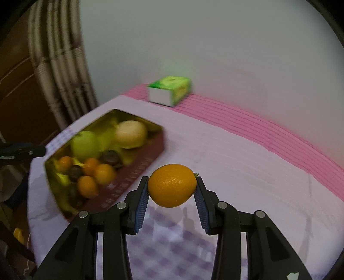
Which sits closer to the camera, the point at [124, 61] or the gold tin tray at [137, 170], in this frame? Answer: The gold tin tray at [137, 170] is in front.
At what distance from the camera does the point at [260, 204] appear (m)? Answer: About 0.178 m.
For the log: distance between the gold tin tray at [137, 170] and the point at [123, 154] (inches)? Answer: Approximately 2.8 in.
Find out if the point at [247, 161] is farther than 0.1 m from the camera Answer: yes
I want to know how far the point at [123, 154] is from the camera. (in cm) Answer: 27.0 cm.
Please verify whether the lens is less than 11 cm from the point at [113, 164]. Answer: no
